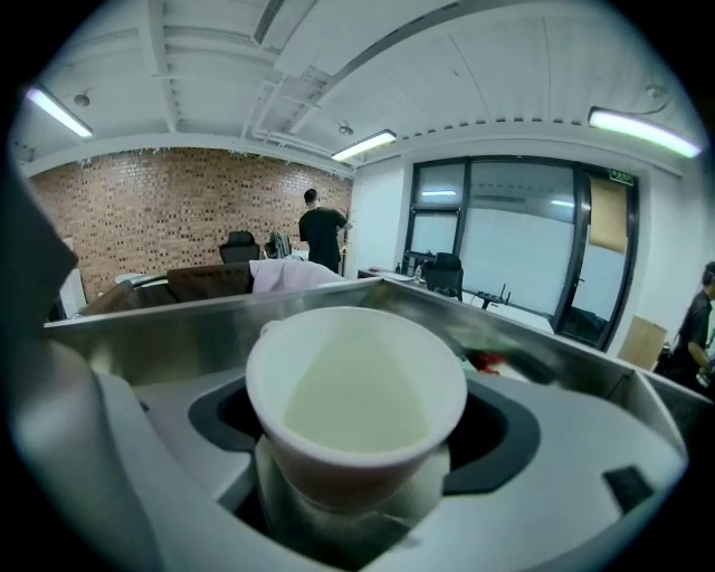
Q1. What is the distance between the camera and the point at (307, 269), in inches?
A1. Close to 16.5 in.

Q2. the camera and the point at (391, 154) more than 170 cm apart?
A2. yep

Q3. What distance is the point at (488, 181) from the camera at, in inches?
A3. 75.1 in or so.

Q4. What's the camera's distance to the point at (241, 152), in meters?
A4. Estimated at 2.007 m.

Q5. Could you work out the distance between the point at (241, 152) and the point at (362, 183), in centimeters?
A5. Estimated: 240.0 cm.

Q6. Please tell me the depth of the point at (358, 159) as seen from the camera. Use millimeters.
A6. Estimated at 3058 mm.

